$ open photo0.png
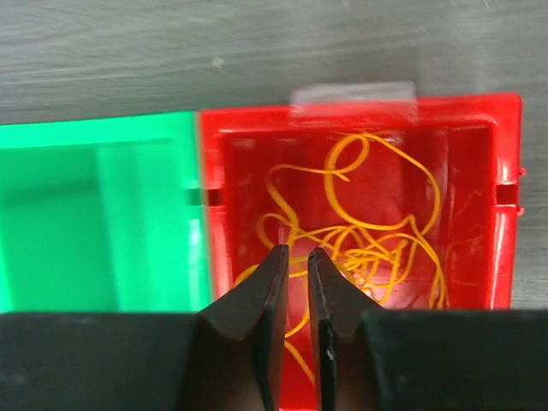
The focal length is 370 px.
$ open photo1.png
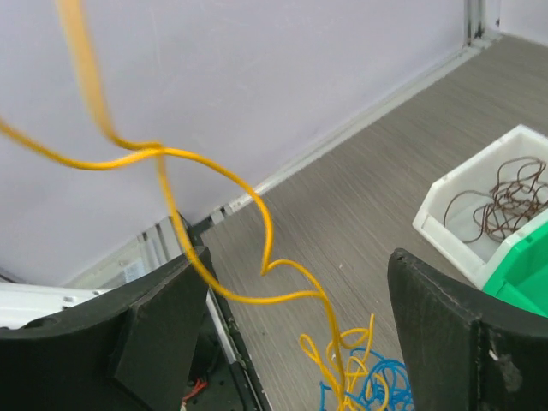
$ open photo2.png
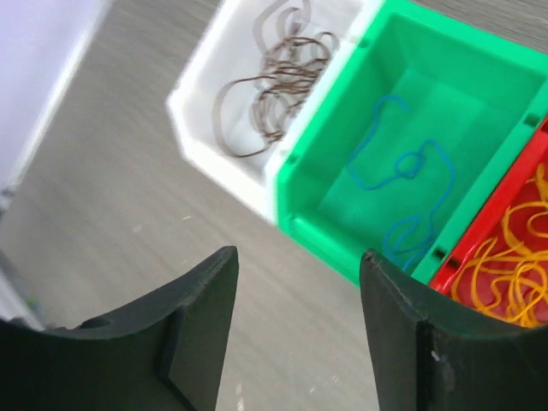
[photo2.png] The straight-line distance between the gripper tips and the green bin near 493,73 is 18.0 centimeters.
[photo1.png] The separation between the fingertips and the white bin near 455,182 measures 37.1 centimeters.
